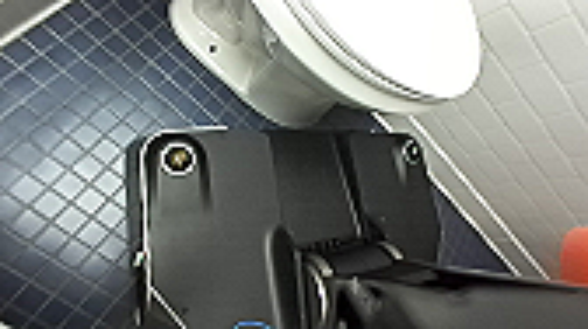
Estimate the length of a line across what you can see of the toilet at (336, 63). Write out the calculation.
True size ≈ 63.8 cm
Edge pixels: (204, 63), (477, 63)
Apparent size = 477 - 204 = 273 px
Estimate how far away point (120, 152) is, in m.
0.717
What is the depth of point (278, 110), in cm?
85.1
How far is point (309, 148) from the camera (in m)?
0.687
